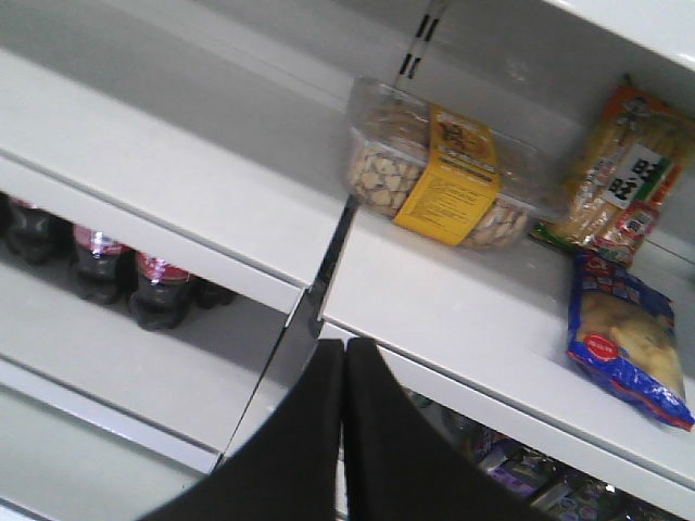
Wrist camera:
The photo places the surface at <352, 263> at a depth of 0.488 meters.
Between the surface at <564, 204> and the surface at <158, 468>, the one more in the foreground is the surface at <564, 204>.
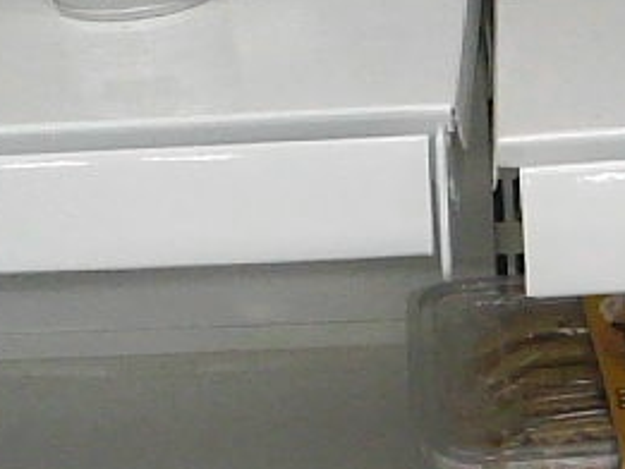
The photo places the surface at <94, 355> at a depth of 0.773 meters.
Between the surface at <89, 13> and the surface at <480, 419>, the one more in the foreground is the surface at <89, 13>.
